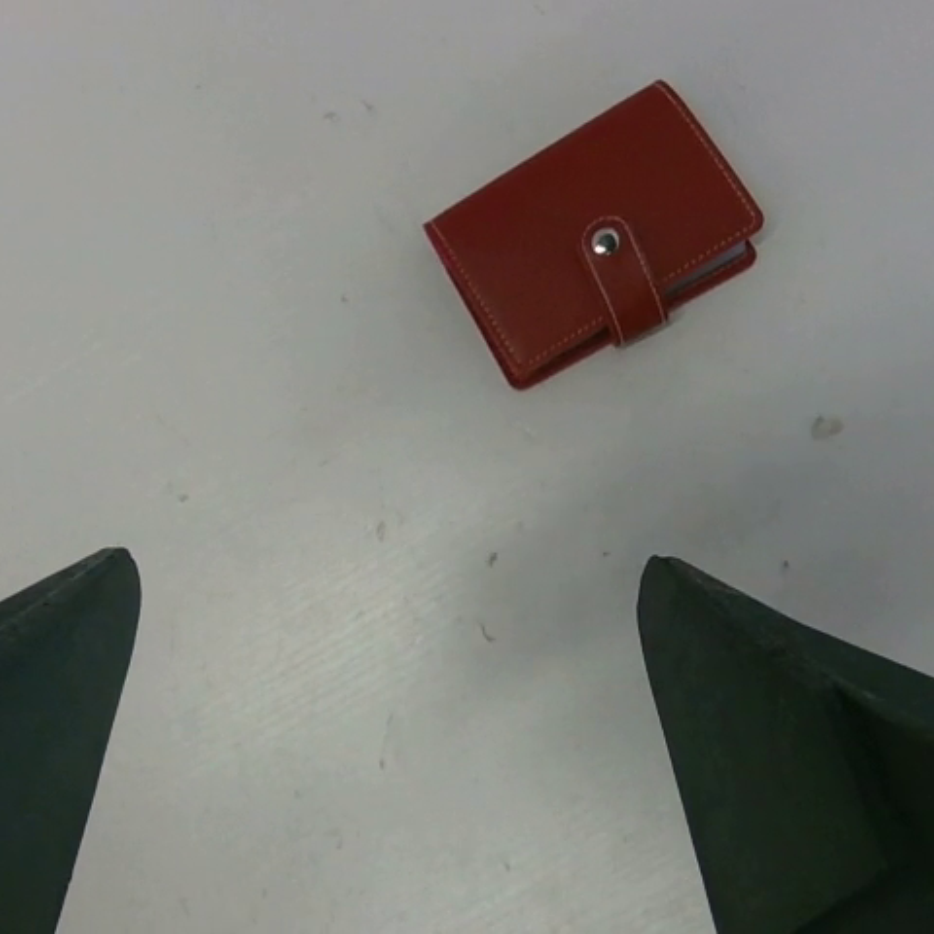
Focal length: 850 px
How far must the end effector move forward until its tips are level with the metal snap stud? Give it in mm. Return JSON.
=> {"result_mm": 177}
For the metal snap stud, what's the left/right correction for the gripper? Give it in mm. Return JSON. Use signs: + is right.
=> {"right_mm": 77}
